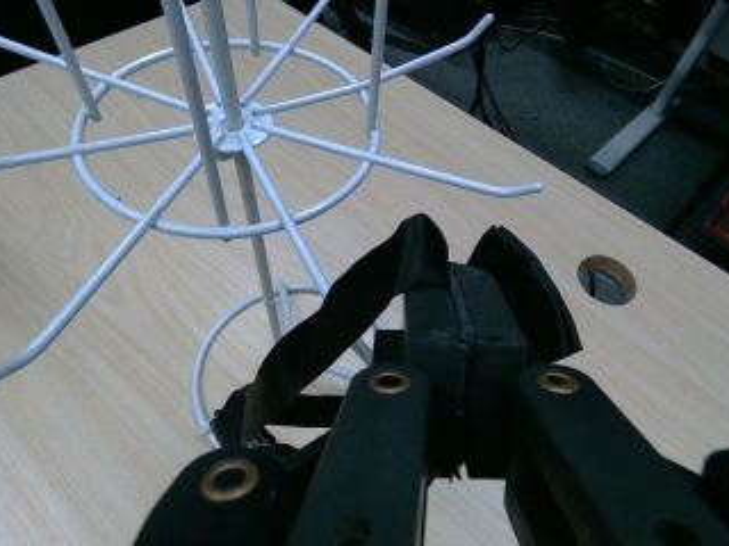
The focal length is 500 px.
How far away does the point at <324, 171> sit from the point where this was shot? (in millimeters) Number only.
448

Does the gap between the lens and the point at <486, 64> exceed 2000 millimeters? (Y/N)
N.

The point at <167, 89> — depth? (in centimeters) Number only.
50.4

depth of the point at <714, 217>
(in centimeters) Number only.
93.8

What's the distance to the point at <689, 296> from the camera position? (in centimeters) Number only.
38.5

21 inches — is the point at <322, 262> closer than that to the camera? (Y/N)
Y.

